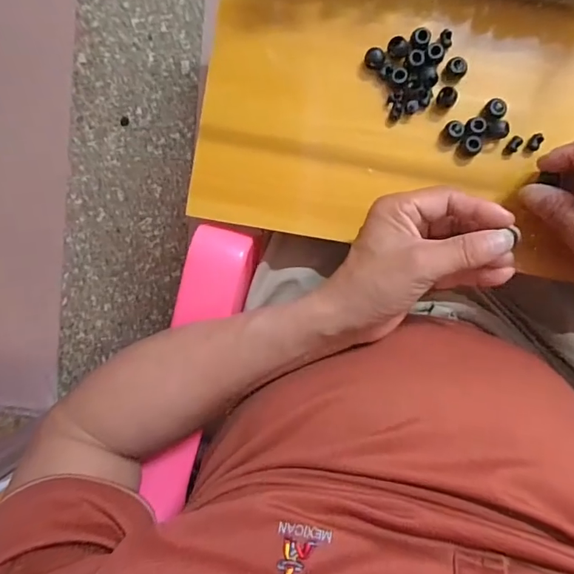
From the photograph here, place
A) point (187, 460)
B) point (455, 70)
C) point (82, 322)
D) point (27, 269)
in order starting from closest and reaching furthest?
point (455, 70)
point (187, 460)
point (82, 322)
point (27, 269)

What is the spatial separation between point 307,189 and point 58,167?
3.038 feet

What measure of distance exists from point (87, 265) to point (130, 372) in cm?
62.8

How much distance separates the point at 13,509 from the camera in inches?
10.79

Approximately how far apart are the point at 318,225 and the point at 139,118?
0.650 metres

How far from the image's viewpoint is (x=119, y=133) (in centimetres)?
88.3

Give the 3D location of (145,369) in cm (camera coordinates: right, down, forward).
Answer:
(-10.6, 6.2, 34.3)

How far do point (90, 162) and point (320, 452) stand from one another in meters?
0.812

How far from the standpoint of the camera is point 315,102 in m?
0.367

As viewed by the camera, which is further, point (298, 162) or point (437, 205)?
point (298, 162)

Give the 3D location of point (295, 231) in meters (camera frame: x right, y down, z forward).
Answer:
(0.007, -0.045, 0.373)

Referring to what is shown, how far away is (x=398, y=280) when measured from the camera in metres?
0.290

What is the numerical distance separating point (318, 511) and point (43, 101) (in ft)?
3.870

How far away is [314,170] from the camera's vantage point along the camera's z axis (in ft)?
1.221

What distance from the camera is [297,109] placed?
0.369 m

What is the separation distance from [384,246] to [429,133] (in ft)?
0.402

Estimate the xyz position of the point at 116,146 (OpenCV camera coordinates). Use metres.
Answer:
(-0.331, -0.272, 0.887)

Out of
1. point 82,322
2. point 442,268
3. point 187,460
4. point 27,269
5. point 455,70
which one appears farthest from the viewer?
point 27,269

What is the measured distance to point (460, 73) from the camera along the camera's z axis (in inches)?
13.68

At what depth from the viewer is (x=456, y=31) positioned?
15.33 inches

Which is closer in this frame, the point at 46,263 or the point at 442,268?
the point at 442,268

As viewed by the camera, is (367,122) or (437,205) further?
(367,122)

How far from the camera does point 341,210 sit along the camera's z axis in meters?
0.373
